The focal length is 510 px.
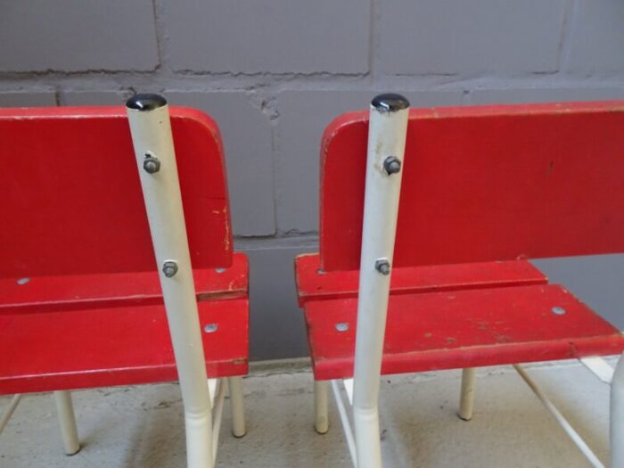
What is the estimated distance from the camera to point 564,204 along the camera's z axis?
21.2 inches

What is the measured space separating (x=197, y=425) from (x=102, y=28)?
82 centimetres

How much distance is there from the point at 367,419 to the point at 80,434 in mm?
841

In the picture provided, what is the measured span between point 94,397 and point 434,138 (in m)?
1.19

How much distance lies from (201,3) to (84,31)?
9.7 inches

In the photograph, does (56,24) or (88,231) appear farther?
(56,24)

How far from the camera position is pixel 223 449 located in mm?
1145

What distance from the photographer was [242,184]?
1.20 meters

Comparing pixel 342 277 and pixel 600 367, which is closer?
pixel 600 367

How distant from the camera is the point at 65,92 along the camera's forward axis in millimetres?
1087

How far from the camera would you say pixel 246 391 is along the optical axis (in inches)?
52.3

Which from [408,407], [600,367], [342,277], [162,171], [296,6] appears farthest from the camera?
[408,407]

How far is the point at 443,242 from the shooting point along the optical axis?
0.56 m

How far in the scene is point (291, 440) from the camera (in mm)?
1164

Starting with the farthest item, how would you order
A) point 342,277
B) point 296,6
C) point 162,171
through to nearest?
1. point 296,6
2. point 342,277
3. point 162,171

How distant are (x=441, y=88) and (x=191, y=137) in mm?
887

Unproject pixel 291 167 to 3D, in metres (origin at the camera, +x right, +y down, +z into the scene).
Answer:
(-0.05, -0.16, 1.21)

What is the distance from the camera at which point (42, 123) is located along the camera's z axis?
0.42 m

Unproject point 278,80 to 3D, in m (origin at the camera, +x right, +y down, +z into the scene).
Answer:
(-0.07, -0.34, 1.14)

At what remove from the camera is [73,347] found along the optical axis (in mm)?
705

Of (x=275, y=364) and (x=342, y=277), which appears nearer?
(x=342, y=277)

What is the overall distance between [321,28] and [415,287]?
60cm

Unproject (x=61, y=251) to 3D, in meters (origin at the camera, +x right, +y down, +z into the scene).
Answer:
(-0.26, 0.02, 0.52)
